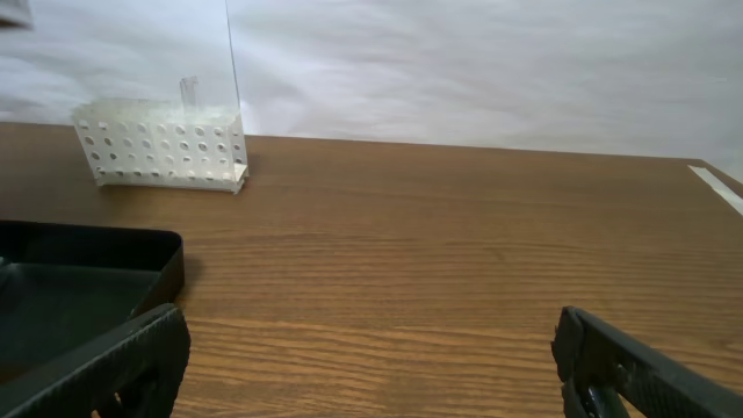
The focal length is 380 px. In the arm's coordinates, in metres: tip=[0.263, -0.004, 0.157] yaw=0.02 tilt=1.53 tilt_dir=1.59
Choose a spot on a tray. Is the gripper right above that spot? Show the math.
Tray: at (105, 261)
Where the gripper would land: below the image
Gap right in the image ~ -0.241 m
Gap up in the image ~ 0.202 m
Image right, in the arm's axes = (cos(yaw), sin(yaw)) = (cos(0.02), sin(0.02)) = (1.000, 0.020)
Image up, in the arm's axes = (-sin(yaw), cos(yaw)) = (-0.020, 1.000)
Move = gap right * image right + gap up * image up = -0.241 * (1.000, 0.020) + 0.202 * (-0.020, 1.000) = (-0.245, 0.197) m
New position = tip + move = (0.263, -0.004) + (-0.245, 0.197) = (0.018, 0.193) m
Length of the move = sqrt((-0.245)**2 + 0.197**2) = 0.314 m
Lined up (within 0.02 m)? 0.314 >= 0.02, so no
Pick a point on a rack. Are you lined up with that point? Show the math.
Rack: at (163, 146)
Where the gripper would land: below the image
Gap right in the image ~ -0.246 m
Gap up in the image ~ 0.350 m
Image right, in the arm's axes = (cos(yaw), sin(yaw)) = (cos(0.02), sin(0.02)) = (1.000, 0.020)
Image up, in the arm's axes = (-sin(yaw), cos(yaw)) = (-0.020, 1.000)
Move = gap right * image right + gap up * image up = -0.246 * (1.000, 0.020) + 0.350 * (-0.020, 1.000) = (-0.253, 0.345) m
New position = tip + move = (0.263, -0.004) + (-0.253, 0.345) = (0.010, 0.341) m
Length of the move = sqrt((-0.253)**2 + 0.345**2) = 0.428 m
Lined up (within 0.02 m)? 0.428 >= 0.02, so no
